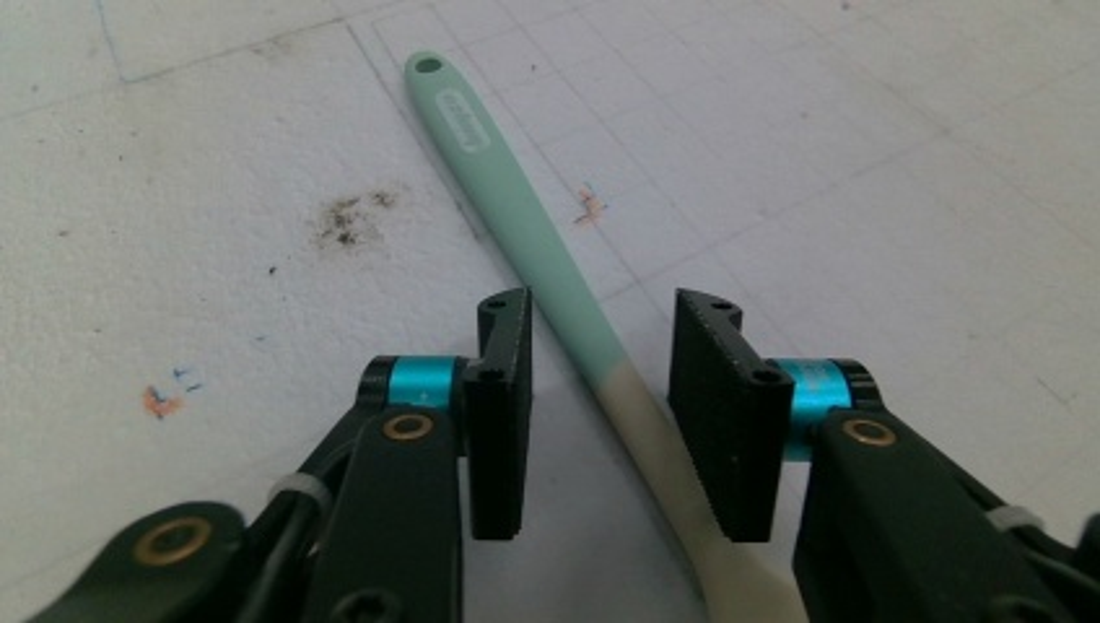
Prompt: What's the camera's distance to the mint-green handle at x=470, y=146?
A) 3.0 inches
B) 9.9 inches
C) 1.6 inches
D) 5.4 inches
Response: D) 5.4 inches

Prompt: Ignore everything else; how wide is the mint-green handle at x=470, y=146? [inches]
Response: 0.5 inches

